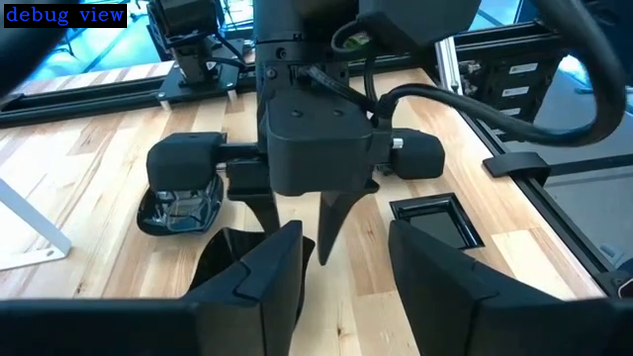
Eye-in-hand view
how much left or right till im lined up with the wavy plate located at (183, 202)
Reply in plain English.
The off-center distance of the wavy plate located at (183, 202) from the gripper centerline is 14.6 cm left.
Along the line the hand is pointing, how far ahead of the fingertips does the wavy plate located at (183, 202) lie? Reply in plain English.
Only counting the approach direction, the wavy plate located at (183, 202) is forward of the fingertip plane by 19.7 cm.
